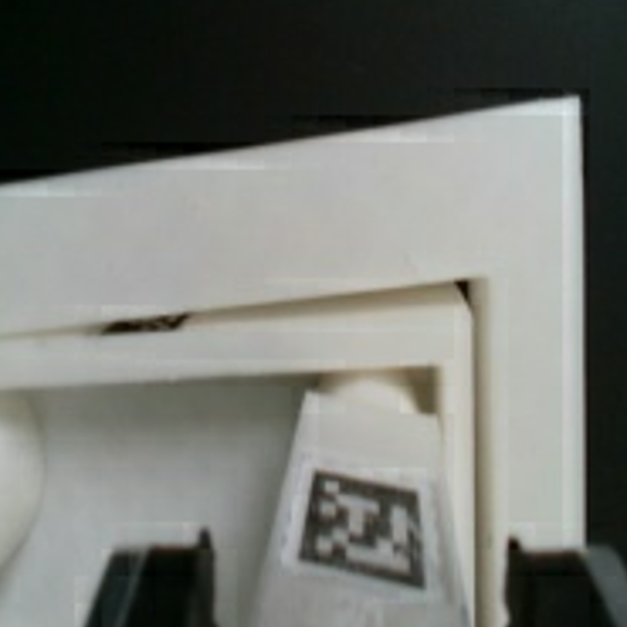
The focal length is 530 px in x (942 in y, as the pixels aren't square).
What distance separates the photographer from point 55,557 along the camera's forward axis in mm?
167

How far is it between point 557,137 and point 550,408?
0.033 meters

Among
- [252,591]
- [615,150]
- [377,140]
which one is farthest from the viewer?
[252,591]

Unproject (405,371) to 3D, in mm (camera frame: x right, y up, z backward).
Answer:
(22, -8, -126)

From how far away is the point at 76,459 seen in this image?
0.162m

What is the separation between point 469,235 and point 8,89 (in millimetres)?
129

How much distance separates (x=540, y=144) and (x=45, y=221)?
112 millimetres

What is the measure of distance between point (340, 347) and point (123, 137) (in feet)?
0.244

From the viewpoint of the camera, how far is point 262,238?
4.79 inches

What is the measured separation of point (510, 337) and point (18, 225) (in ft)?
0.376

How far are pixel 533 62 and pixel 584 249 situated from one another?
31 mm

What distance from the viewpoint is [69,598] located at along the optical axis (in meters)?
0.168

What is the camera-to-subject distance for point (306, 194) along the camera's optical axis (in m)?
0.119

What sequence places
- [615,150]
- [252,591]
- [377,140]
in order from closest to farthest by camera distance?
[377,140], [615,150], [252,591]

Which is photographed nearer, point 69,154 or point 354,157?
point 354,157

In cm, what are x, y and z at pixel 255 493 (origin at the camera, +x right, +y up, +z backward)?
(-1.7, -2.9, -15.6)

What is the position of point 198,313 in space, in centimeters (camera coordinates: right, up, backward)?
(-2.7, 0.0, -12.7)

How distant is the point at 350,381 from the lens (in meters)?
0.126

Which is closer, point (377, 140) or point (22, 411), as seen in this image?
point (377, 140)

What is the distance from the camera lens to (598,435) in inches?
5.74

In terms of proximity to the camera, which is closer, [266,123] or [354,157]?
[354,157]

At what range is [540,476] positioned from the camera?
0.392 feet

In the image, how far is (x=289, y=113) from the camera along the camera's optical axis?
0.479ft
